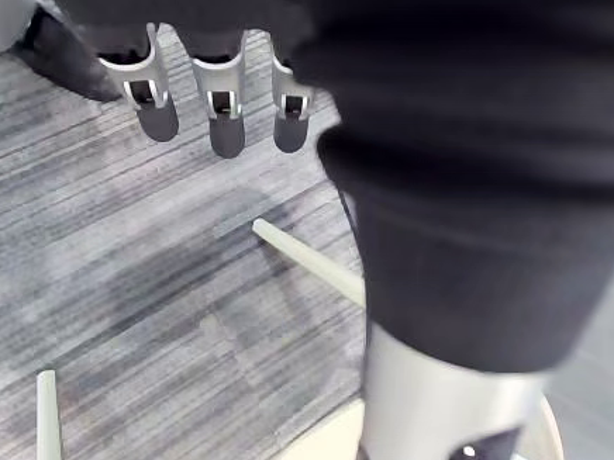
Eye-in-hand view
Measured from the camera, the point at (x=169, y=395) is 61.6 centimetres away.
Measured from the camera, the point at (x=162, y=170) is 52.9 centimetres away.
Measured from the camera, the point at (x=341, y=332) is 75.9 centimetres away.
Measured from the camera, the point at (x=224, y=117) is 16.7 centimetres away.
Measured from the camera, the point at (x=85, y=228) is 50.0 centimetres away.
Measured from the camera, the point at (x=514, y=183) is 4.3 centimetres away.
